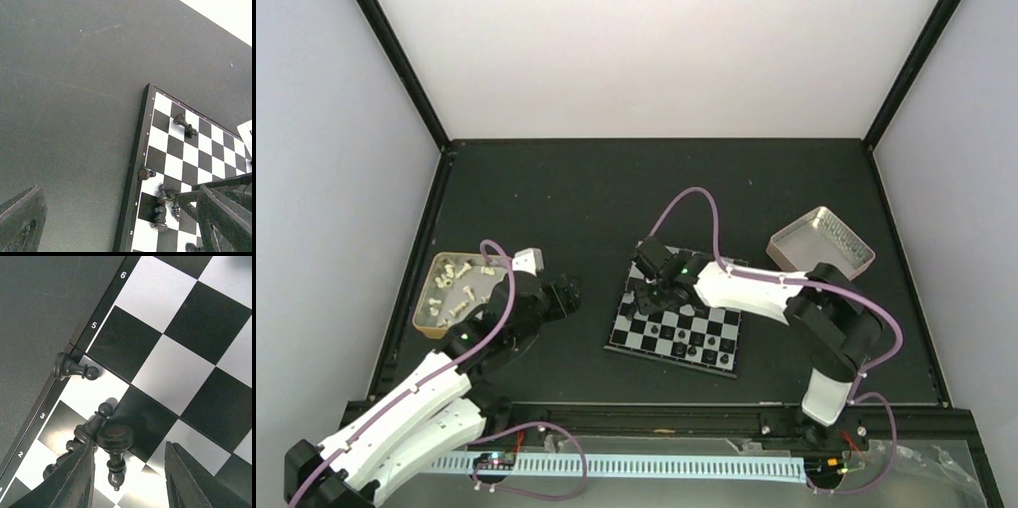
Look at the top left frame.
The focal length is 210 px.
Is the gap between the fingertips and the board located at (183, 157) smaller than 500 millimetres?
yes
